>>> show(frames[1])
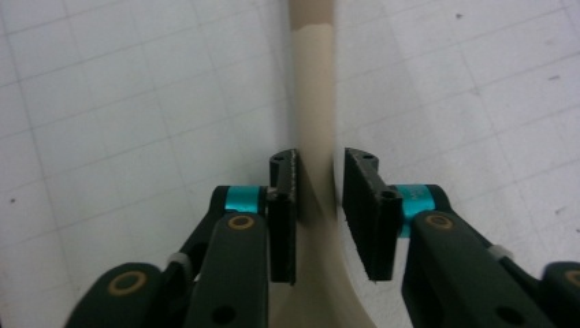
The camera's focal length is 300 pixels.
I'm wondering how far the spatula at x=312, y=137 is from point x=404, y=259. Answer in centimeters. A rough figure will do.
5 cm.
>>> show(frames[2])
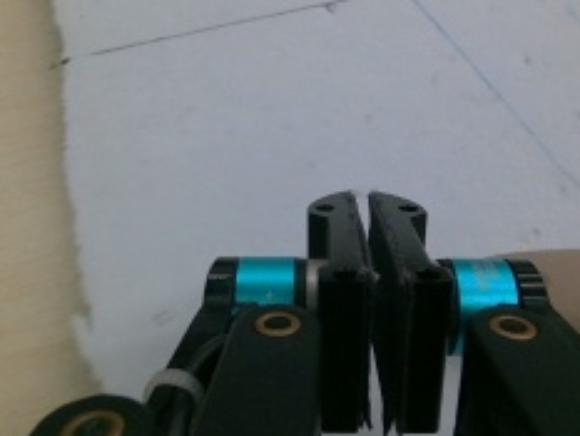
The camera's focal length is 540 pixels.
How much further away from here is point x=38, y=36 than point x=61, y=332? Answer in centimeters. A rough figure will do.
7 cm.
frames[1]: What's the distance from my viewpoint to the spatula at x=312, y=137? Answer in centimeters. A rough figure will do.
10 cm.
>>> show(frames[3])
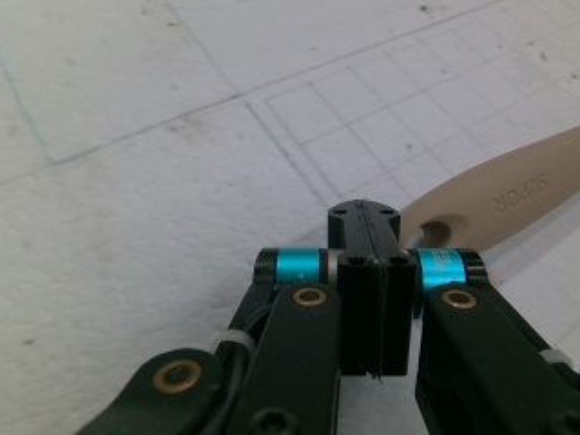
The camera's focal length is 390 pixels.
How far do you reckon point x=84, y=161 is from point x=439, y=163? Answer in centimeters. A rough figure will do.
12 cm.
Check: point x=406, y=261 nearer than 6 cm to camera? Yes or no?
No.
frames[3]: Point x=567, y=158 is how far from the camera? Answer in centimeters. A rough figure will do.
12 cm.
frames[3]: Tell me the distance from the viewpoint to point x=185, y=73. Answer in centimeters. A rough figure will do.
15 cm.
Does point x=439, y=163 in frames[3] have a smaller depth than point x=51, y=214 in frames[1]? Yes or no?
No.
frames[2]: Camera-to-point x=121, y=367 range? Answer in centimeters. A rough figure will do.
13 cm.
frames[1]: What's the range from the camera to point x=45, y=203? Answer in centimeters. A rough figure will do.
11 cm.
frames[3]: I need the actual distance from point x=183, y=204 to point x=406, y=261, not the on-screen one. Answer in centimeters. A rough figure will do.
7 cm.
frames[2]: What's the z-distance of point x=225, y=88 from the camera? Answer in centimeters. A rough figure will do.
18 cm.
